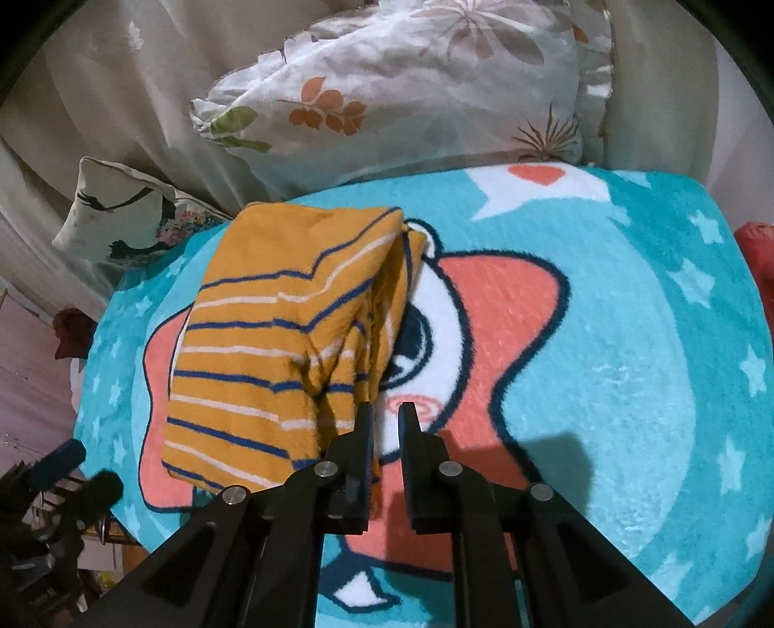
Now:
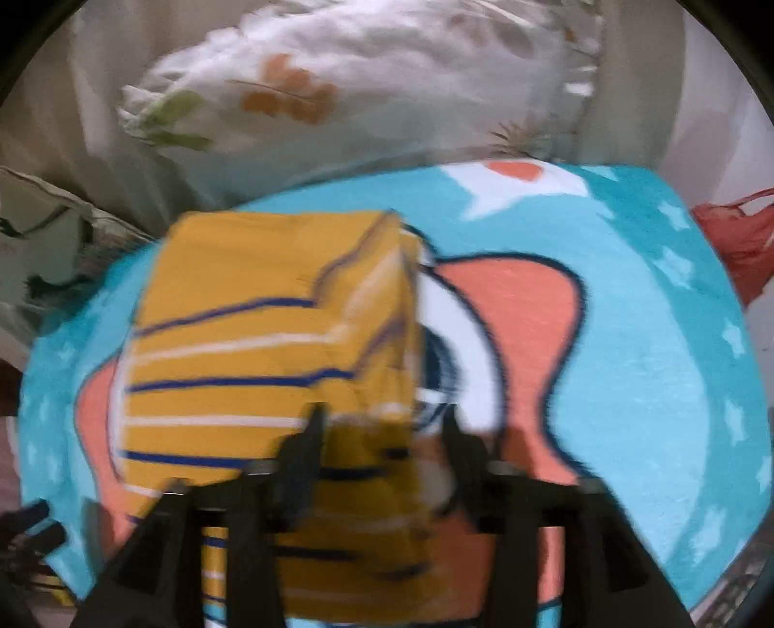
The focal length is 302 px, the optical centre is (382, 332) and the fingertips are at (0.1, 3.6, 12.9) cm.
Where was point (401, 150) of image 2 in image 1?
[430, 155]
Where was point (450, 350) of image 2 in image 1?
[431, 329]
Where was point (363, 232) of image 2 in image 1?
[366, 226]
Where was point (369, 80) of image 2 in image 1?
[390, 97]
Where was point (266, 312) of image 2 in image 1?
[272, 285]
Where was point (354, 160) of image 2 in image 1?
[390, 162]
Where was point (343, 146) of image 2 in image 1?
[378, 151]
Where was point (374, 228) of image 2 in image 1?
[374, 222]
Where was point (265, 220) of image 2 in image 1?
[302, 212]
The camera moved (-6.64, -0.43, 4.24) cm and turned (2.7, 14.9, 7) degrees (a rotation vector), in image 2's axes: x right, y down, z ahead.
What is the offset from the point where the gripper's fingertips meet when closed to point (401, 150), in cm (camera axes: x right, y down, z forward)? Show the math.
Match in image 1: (430, 155)
Lens distortion: significant, but it mostly cancels in the depth
With the camera's turn undone = (430, 155) rotated by (-2.7, -14.9, -7) degrees = (330, 174)
Disparity in x = 330 - 401 = -71 px
Pixels from centre = 330 - 382 = -52 px
Depth = (focal length * move right - pixels from centre * move ahead) / disparity = (302 * (-6.64) - (-52) * 4.24) / (-71) = (-2005.28 - (-220.48)) / (-71) = -1784.8 / (-71) = 25.1 cm
Right of the camera: about 1.8 cm
Down from the camera: about -17.5 cm
Offset = (right, down, depth) - fingertips = (1.8, -17.5, 25.1) - (0.1, 3.6, 12.9) = (1.7, -21.1, 12.2) cm
If I closed now, would that point be between the fingertips? no
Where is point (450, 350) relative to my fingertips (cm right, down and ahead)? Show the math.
Match in image 1: (431, 329)
Lens distortion: small
With the camera's turn undone = (431, 329) rotated by (-2.7, -14.9, -7) degrees = (352, 342)
Disparity in x = 352 - 450 = -98 px
Pixels from centre = 352 - 382 = -30 px
Depth = (focal length * move right - pixels from centre * move ahead) / disparity = (302 * (-6.64) - (-30) * 4.24) / (-98) = (-2005.28 - (-127.2)) / (-98) = -1878.08 / (-98) = 19.2 cm
Right of the camera = (x - centre x) * depth / focal length = (450 - 382) * 19.2 / 302 = 4.3 cm
Down from the camera = (y - centre y) * depth / focal length = (350 - 332) * 19.2 / 302 = 1.1 cm
Offset = (right, down, depth) - fingertips = (4.3, 1.1, 19.2) - (0.1, 3.6, 12.9) = (4.2, -2.5, 6.3) cm
If I closed now, would that point be between the fingertips? no
